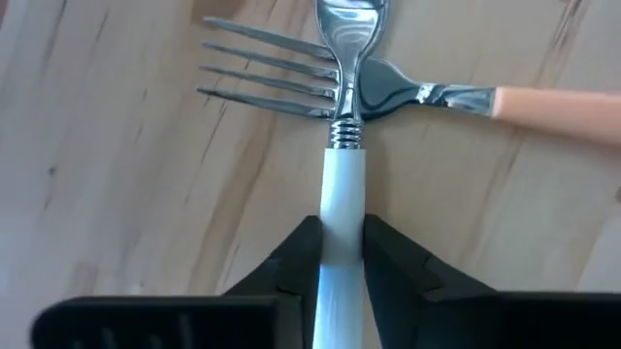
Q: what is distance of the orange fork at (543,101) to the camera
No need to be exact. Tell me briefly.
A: 89 mm, roughly.
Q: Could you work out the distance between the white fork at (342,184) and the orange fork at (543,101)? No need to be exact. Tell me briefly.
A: Roughly 62 mm in a straight line.
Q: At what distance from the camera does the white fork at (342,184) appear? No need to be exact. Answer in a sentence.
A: Its depth is about 92 mm.
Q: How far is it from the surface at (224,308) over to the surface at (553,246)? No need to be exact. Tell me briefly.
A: Just about 107 mm.
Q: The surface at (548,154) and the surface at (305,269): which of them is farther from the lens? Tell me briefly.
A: Probably the surface at (548,154).
